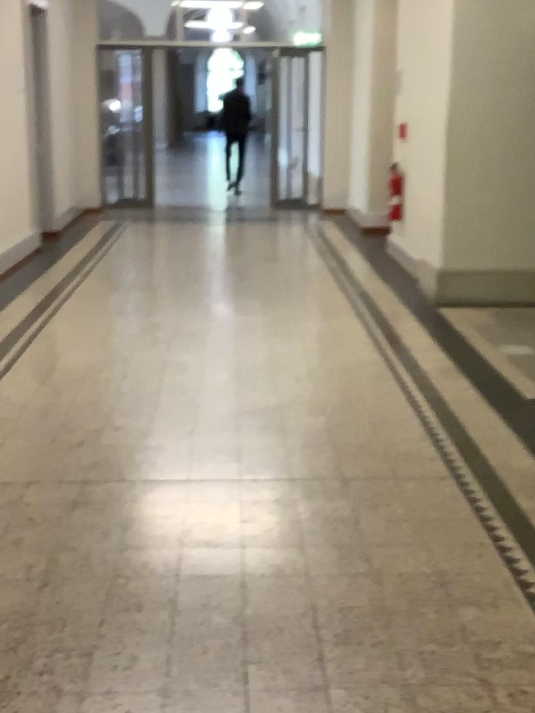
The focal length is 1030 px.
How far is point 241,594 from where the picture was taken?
10.0 ft

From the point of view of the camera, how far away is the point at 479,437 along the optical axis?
4363mm

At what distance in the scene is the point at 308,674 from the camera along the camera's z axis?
8.71ft

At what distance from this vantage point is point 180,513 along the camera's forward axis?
11.9ft

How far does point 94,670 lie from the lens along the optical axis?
266 centimetres

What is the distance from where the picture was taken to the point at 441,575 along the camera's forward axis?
318 centimetres

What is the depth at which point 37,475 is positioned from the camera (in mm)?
3975

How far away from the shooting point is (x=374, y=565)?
10.7 feet
